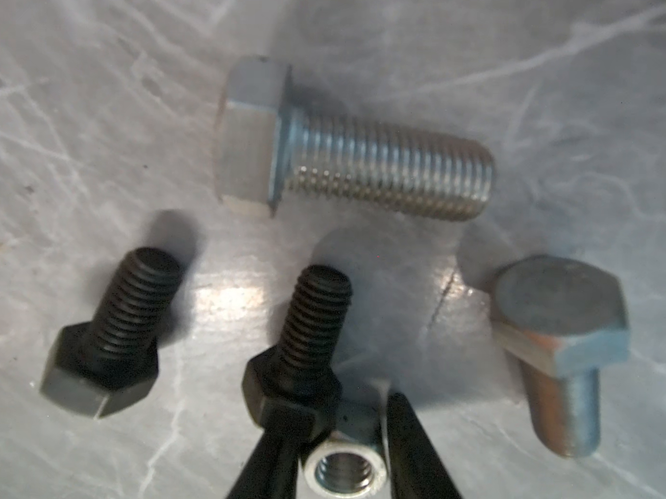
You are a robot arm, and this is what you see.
Per the wrist feed, pointing the jaws at the black screw at (297, 346) needs a move up.
The horizontal offset in the image from the tool tip to the black screw at (297, 346) is 1.0 centimeters left.
The off-center distance of the short silver screw at (562, 346) from the gripper centerline is 4.3 centimeters right.
The three-part move needed to put the fingertips on the silver nut at (345, 470) is 0.1 centimeters right, 1.2 centimeters down and 0.9 centimeters back.
Reaching the long silver screw at (352, 147) means the fingers travel 0.2 centimeters right, 7.4 centimeters up and 0.5 centimeters back.
In my own camera frame, to point at the short silver screw at (562, 346) I have to go up.
